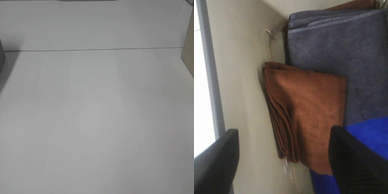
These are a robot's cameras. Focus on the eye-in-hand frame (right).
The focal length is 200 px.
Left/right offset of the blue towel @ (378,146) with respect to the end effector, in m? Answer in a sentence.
The TCP must translate sideways to align with the blue towel @ (378,146), by 0.15 metres to the right.

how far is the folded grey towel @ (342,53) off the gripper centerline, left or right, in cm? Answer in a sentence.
Seen from the wrist camera, the folded grey towel @ (342,53) is offset from the fingertips by 10 centimetres to the right.

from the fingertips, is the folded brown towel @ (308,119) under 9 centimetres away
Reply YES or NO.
NO.

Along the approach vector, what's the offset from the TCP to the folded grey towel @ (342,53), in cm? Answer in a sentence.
Depth-wise, along the approach, the folded grey towel @ (342,53) lies in front of the fingers by 22 centimetres.

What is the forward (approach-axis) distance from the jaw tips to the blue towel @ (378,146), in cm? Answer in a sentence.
The along-axis distance from the fingertips to the blue towel @ (378,146) works out to 16 centimetres.

